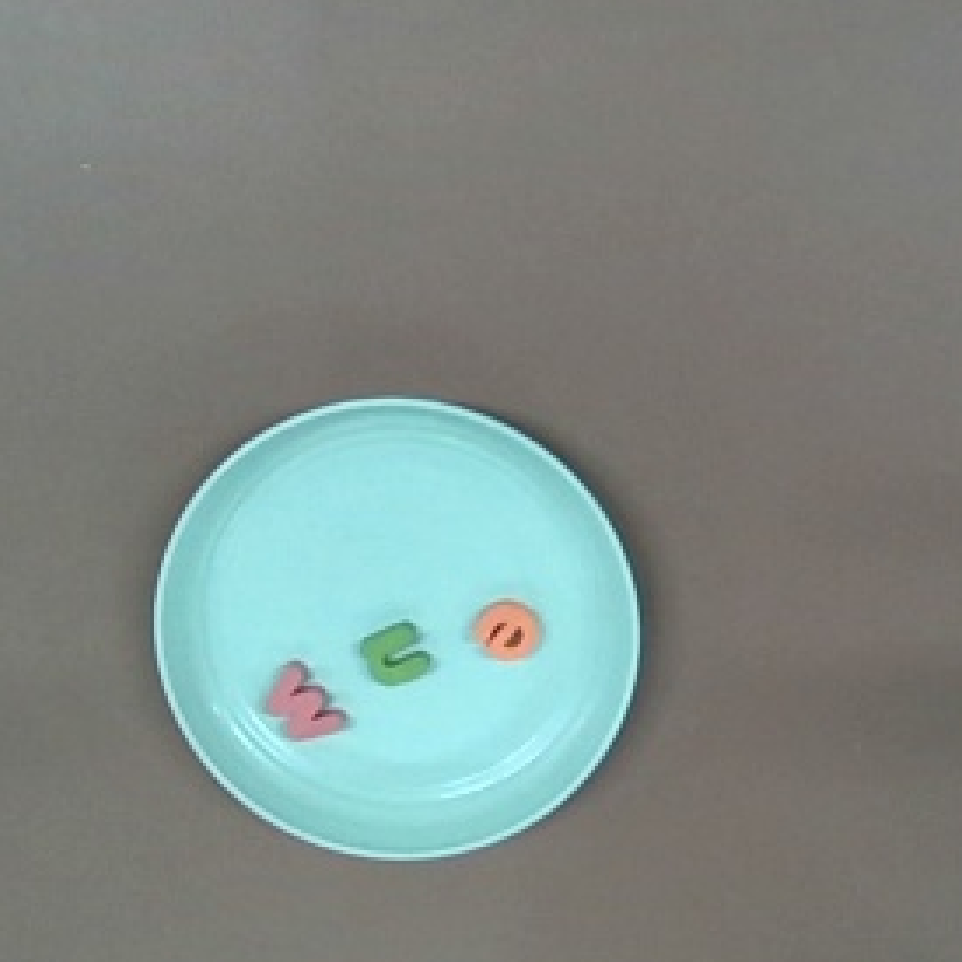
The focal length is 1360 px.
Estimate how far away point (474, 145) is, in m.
0.532
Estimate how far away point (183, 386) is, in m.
0.557
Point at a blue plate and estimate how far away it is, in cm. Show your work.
Location: (369, 519)
Endpoints: (155, 629), (638, 629)
Size in the image = 638 − 155 = 483 px
Real size ≈ 19.8 cm
Depth = focal length × real size ÷ size in the image = 1360 × 19.8 ÷ 483 = 55.8 cm
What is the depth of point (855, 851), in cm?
60.2
